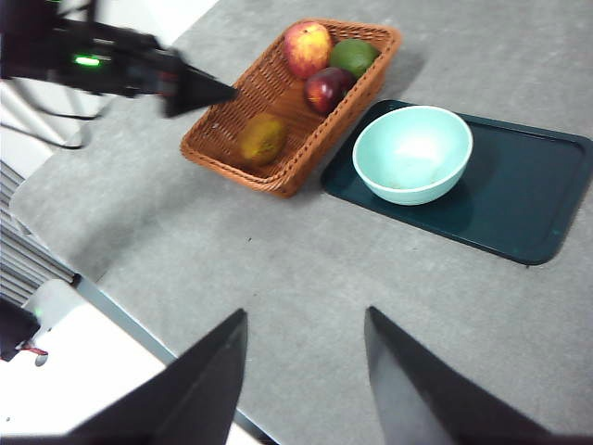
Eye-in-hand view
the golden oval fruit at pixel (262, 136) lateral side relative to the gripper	Left
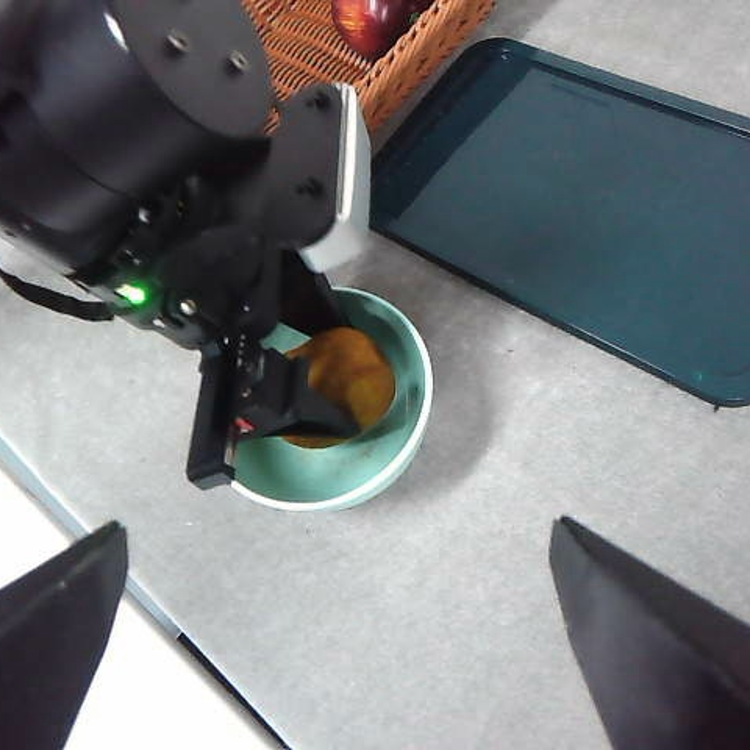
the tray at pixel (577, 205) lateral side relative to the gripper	Right
